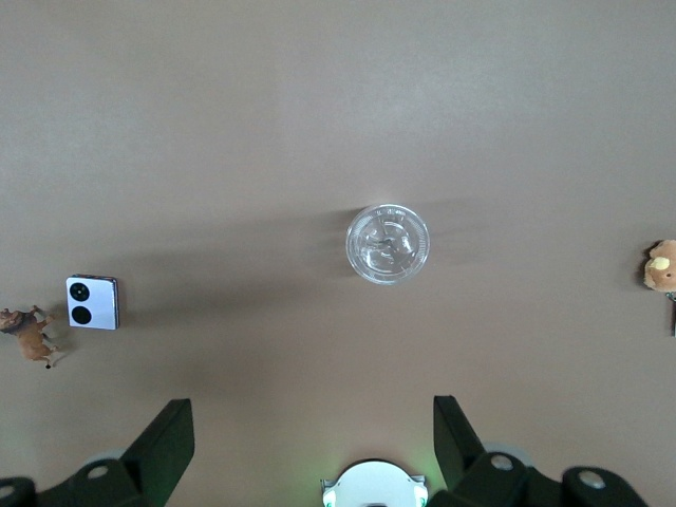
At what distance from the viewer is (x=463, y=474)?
0.381ft

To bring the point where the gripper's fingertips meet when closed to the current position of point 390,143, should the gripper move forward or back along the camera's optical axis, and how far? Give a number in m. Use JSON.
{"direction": "forward", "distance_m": 0.420}

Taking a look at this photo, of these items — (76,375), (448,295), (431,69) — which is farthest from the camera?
(76,375)

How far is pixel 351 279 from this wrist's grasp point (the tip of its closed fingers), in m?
0.473

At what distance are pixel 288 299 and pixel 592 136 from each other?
0.503 metres

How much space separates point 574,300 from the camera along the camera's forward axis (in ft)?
2.086

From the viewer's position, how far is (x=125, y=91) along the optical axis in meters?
0.575

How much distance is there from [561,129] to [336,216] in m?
0.342

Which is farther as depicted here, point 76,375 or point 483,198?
point 76,375

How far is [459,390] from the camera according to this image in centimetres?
67.9

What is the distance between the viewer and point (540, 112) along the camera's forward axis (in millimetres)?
568

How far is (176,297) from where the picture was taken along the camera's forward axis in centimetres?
65.0

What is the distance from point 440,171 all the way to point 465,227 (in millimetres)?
92

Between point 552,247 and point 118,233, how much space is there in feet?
2.179

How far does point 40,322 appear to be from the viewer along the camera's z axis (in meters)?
0.648

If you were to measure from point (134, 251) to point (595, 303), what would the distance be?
2.377 ft

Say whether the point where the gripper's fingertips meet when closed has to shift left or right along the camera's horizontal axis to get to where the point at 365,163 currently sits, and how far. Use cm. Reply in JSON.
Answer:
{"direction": "right", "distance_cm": 4.7}

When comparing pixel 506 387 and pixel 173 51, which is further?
pixel 506 387

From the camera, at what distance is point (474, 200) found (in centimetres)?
60.1

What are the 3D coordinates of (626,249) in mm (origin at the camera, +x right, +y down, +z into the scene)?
(433, -8, 613)

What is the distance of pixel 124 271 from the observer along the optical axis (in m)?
0.642

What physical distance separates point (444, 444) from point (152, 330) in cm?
63.0

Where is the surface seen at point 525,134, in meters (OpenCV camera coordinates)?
(0.262, -0.171, 0.576)

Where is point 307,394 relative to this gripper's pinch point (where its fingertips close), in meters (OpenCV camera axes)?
(-0.044, 0.175, 0.524)

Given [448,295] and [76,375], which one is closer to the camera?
[448,295]

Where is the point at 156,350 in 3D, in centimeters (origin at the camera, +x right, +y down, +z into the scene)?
(-30.5, 15.8, 67.4)

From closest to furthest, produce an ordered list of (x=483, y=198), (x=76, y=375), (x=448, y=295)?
1. (x=483, y=198)
2. (x=448, y=295)
3. (x=76, y=375)
